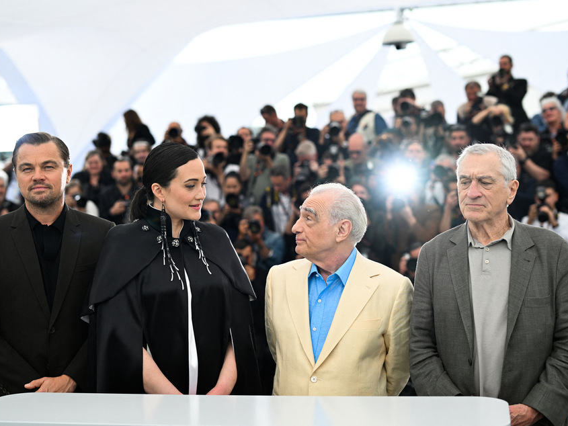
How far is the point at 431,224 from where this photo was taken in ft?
16.4

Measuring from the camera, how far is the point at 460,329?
220 cm

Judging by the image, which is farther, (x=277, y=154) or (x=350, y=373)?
(x=277, y=154)

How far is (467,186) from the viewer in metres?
2.26

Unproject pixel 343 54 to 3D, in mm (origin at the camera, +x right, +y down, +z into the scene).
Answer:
(721, -1930, 7968)

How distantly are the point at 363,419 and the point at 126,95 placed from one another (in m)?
7.02

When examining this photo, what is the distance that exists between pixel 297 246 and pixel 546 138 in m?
3.37

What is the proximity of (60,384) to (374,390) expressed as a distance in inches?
42.4

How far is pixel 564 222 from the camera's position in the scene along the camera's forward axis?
4.72 metres

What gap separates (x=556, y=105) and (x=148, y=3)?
424 centimetres

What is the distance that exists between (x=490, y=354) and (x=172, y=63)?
6.69 meters

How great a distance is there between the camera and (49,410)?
1648 mm

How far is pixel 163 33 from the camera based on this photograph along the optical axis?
7.55 meters

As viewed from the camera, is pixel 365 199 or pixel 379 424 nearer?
pixel 379 424

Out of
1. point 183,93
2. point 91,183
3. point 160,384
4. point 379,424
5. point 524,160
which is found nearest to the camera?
point 379,424

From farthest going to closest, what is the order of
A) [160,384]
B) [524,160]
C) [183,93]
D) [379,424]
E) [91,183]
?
1. [183,93]
2. [91,183]
3. [524,160]
4. [160,384]
5. [379,424]

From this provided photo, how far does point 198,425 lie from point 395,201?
376 centimetres

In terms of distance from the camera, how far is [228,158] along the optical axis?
5.91 meters

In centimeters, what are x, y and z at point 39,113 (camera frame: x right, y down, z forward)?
(-285, -116, 761)

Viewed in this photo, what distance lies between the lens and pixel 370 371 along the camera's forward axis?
89.5 inches

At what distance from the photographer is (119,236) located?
2.31 metres

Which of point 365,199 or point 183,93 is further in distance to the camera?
point 183,93

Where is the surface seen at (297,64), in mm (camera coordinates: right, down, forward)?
(165, -1827, 8017)
